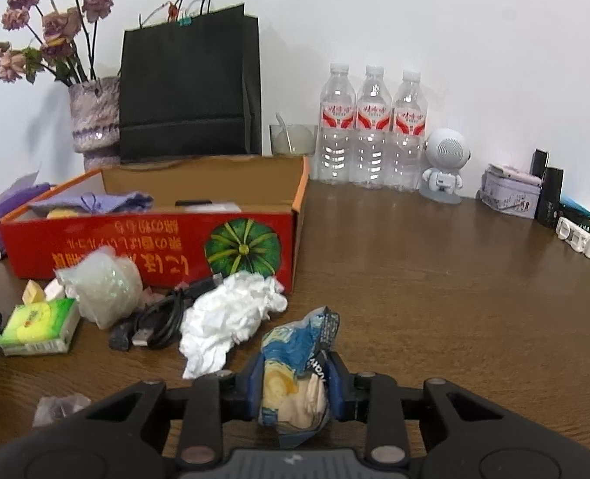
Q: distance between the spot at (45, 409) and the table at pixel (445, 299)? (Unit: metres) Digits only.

0.317

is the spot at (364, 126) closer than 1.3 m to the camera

Yes

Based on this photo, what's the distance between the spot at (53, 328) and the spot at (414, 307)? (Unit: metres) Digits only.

0.282

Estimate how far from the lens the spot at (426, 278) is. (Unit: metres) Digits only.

0.293

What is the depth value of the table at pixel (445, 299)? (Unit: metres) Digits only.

0.260

